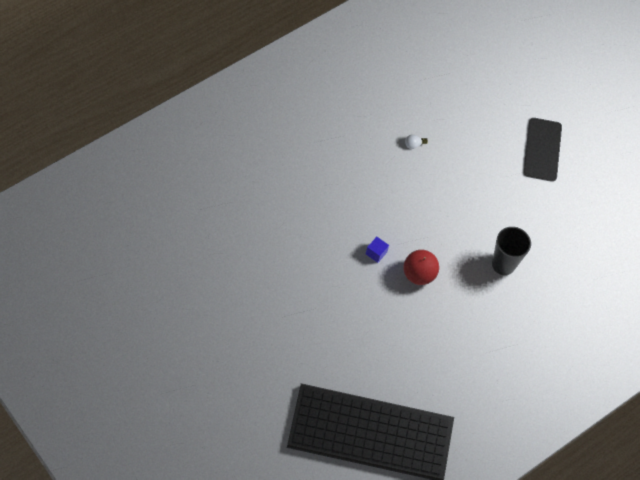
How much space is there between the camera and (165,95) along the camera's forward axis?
156.12 inches

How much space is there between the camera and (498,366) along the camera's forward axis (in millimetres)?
2991

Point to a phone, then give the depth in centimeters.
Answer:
(543,149), 322.3 centimeters

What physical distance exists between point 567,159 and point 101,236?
0.990m

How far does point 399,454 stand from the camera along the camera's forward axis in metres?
2.869

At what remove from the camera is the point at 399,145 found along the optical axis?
3203 millimetres

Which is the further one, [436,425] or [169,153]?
[169,153]

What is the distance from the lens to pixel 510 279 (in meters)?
3.082

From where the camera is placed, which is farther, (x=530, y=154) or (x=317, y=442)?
(x=530, y=154)

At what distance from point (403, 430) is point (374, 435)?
0.057m

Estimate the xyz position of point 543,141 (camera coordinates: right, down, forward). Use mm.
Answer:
(473, -209, 3232)

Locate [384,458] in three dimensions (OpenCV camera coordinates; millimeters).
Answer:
(121, 410, 2863)

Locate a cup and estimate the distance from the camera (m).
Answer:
(510, 249), 3.084 m

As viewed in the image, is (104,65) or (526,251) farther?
(104,65)

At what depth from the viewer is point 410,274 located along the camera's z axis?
3.015 m

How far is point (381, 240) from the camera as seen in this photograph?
305.8 centimetres

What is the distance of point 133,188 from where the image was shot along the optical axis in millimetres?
3096

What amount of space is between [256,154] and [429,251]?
0.422m

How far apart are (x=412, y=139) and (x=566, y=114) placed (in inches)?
14.05
